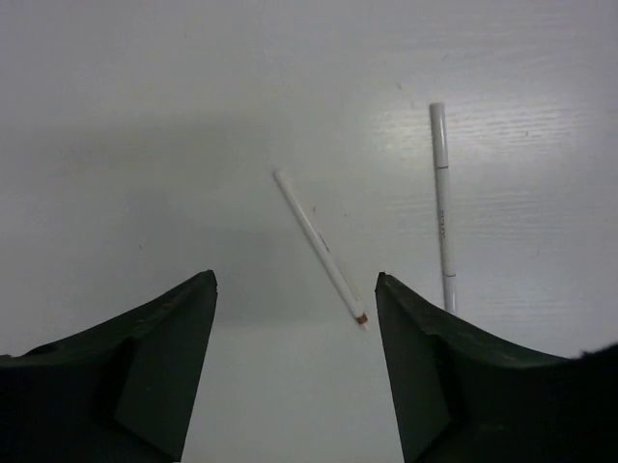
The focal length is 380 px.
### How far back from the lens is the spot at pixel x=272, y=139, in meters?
About 0.238 meters from the camera.

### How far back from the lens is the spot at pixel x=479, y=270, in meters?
About 0.256 meters from the camera.

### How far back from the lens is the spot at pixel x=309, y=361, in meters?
About 0.274 meters from the camera.

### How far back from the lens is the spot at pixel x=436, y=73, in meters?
About 0.227 meters from the camera.

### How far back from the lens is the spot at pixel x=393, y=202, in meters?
About 0.246 meters from the camera.

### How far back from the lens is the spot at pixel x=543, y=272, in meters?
About 0.255 meters from the camera.

